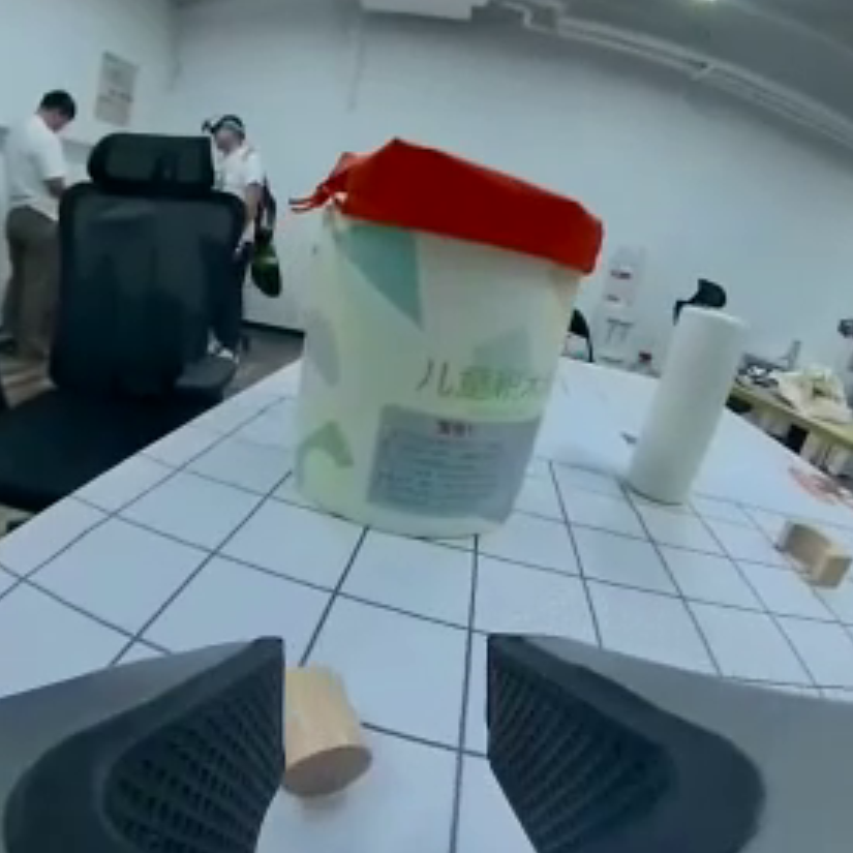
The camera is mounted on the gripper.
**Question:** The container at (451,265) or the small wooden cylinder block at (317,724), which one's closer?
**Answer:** the small wooden cylinder block

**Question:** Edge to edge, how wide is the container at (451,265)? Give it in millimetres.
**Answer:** 152mm

